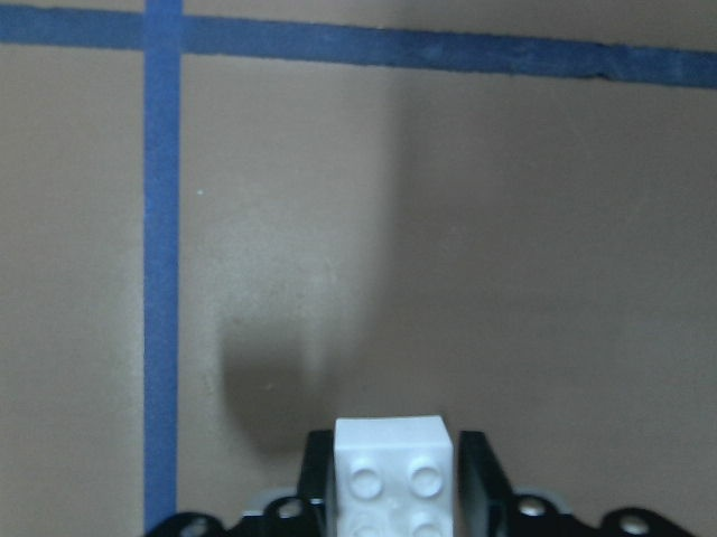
the surface at (346, 424) depth - 15.9 cm.
lens-to-surface at (534, 486) distance - 16.8 cm.
depth at the surface at (298, 357) - 16.1 cm.
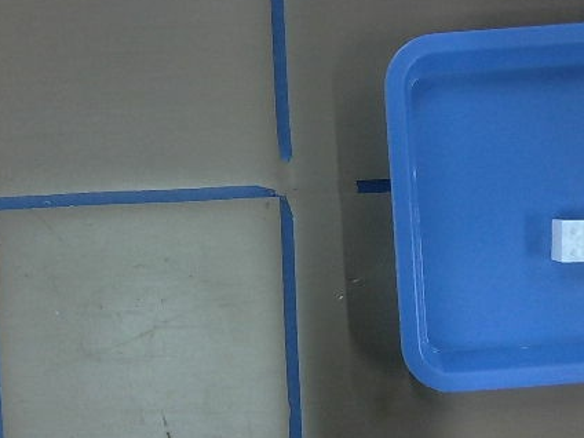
the surface at (336, 171) depth - 50.7 cm.
lens-to-surface at (532, 32) distance - 46.8 cm.
depth at the surface at (409, 24) - 50.1 cm.
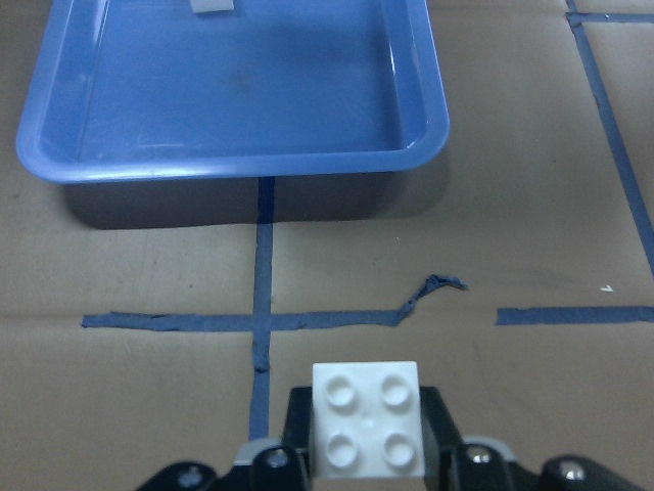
the surface at (80, 369) depth - 26.0 cm.
lens-to-surface at (74, 377) distance - 25.9 cm.
depth at the surface at (432, 303) - 27.7 cm.
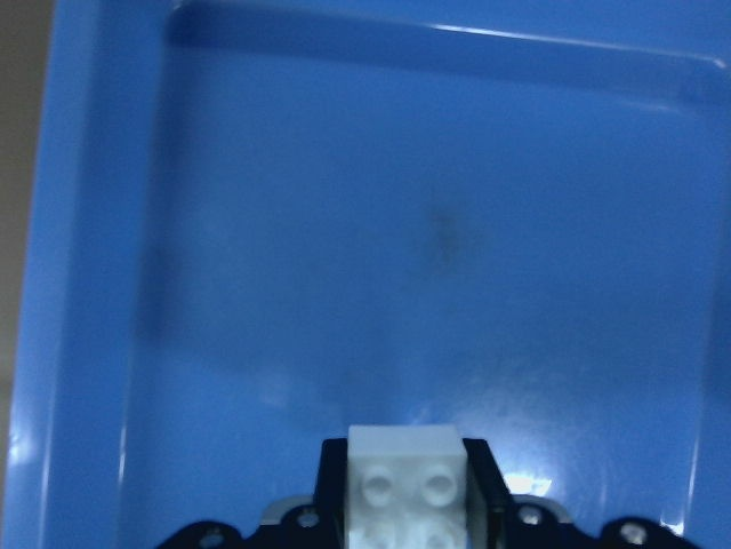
the surface at (209, 416) depth - 20.0 cm.
lens-to-surface at (464, 271) distance - 20.2 cm.
depth at the surface at (61, 128) - 15.7 cm.
